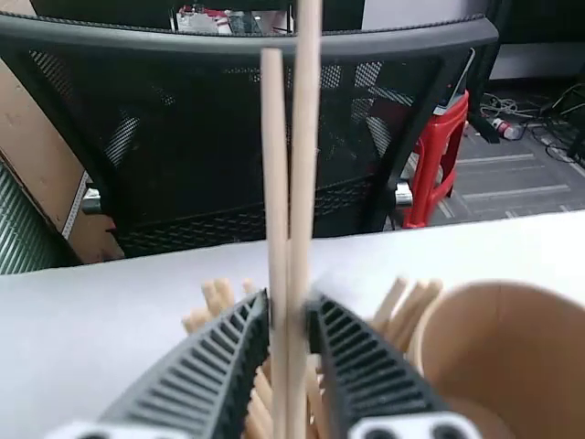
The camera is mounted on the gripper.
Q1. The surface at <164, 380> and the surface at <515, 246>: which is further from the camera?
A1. surface at <515, 246>

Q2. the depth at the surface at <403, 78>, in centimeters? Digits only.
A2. 43.0

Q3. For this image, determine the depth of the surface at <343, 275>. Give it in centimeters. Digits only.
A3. 38.2

